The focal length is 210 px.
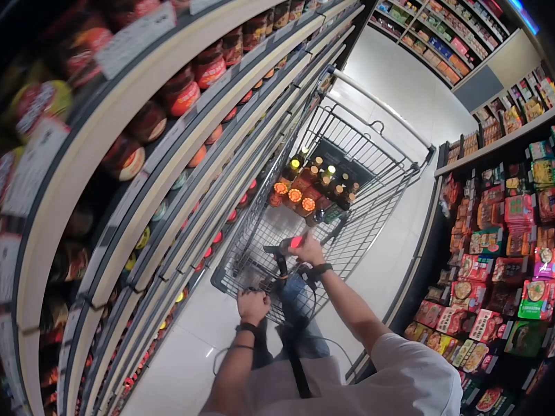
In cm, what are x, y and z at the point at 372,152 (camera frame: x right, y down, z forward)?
(35.9, -20.4, 72.7)

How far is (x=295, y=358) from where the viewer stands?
0.454 meters

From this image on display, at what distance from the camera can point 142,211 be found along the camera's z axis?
0.281m

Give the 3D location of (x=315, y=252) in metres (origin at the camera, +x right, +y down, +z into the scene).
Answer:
(0.118, 0.135, 0.640)

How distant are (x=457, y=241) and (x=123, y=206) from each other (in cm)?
201.6

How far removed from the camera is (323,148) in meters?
0.834

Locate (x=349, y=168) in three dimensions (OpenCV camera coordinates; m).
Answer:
(0.296, -0.163, 0.839)

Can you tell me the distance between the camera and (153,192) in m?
0.287

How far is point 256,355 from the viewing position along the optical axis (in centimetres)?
76.2

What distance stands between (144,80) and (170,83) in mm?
116

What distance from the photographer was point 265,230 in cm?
97.9

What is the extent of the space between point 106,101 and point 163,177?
0.178 m

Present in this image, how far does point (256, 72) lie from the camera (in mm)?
354

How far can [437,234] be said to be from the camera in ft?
5.135

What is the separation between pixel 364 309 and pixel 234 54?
58.6cm

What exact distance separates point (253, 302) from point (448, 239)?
6.346ft

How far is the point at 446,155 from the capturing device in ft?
5.854
